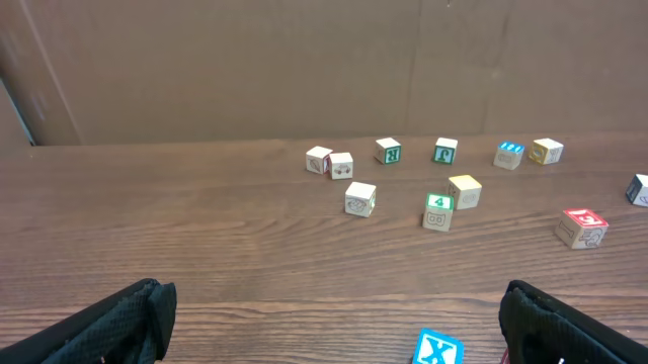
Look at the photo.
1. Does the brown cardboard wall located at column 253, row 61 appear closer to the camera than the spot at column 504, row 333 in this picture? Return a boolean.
false
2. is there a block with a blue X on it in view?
Yes, there's one near the bottom edge, between the gripper fingers.
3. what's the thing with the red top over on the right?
It's a small wooden toy block with a red face on top.
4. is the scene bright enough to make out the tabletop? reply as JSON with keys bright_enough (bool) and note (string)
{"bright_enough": true, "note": "even indoor light, wood grain is clearly visible"}
